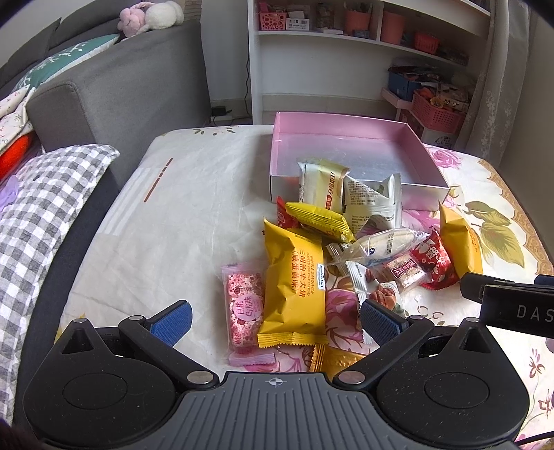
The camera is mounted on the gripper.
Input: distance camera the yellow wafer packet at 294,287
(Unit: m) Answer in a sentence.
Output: From where the picture was taken, the yellow wafer packet at 294,287 is about 0.207 metres away.
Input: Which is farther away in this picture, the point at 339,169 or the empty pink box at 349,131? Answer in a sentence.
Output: Between the empty pink box at 349,131 and the point at 339,169, the one that lies farther from the camera is the empty pink box at 349,131.
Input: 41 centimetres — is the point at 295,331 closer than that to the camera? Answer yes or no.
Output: yes
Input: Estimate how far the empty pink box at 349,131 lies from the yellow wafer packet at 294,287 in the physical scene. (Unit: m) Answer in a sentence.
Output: The segment joining the yellow wafer packet at 294,287 and the empty pink box at 349,131 has a length of 0.360 metres.
